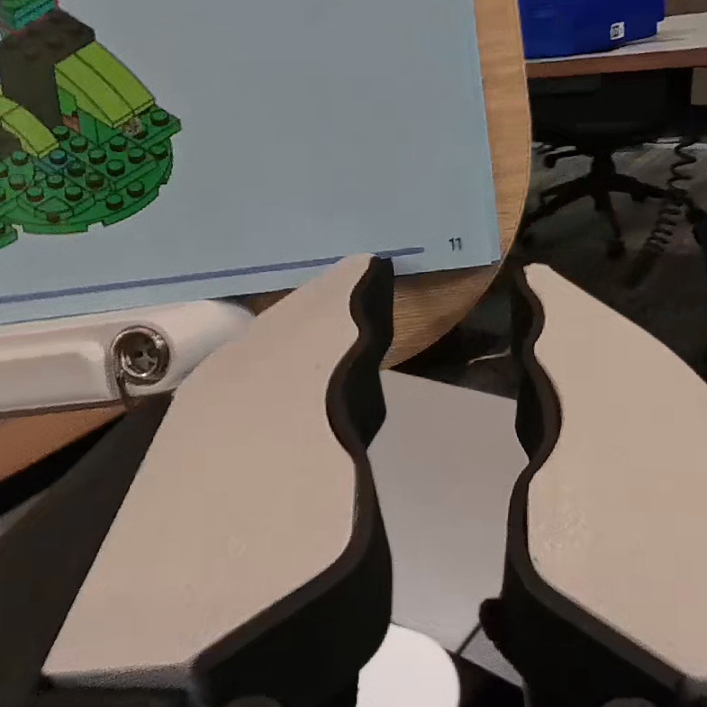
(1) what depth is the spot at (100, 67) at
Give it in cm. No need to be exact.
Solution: Around 15 cm.
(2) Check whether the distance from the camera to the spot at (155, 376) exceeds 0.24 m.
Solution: no
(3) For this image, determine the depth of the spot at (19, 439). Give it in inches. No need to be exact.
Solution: Roughly 17 in.
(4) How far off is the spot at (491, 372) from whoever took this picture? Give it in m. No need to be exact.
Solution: Around 1.82 m.
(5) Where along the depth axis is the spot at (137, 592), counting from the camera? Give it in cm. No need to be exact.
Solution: 7 cm or so.
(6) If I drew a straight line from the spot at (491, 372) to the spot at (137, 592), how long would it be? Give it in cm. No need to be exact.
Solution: Roughly 179 cm in a straight line.
